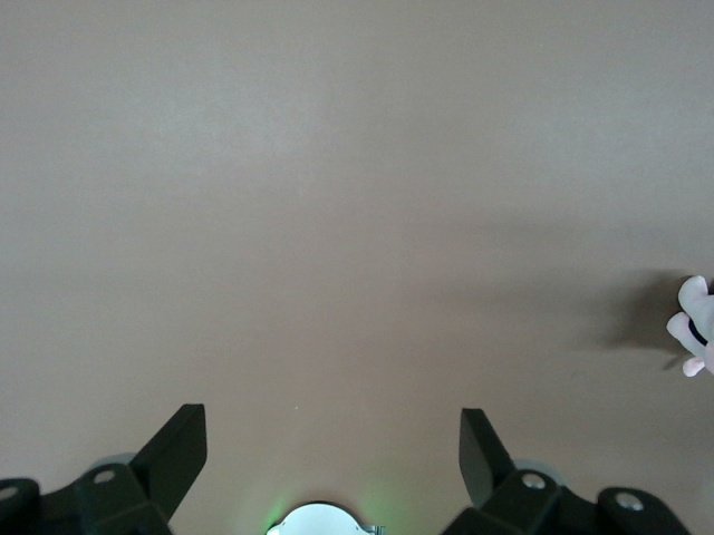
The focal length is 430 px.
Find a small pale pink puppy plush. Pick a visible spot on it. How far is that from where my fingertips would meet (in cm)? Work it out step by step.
Where the fingertips would meet: pixel (333, 435), depth: about 16.4 cm
Small pale pink puppy plush: pixel (690, 326), depth: about 58.9 cm
Ahead = object depth - fingertip depth = 58.9 - 16.4 = 42.5 cm
Right of the fingertips: about 46.4 cm
Down from the fingertips: about 1.2 cm
Total distance = sqrt(ahead^2 + right^2 + down^2) = sqrt(42.5^2 + 46.4^2 + 1.2^2) = 62.9 cm
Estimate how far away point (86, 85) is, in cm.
57.8
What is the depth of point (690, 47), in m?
0.534
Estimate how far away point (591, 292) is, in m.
0.613
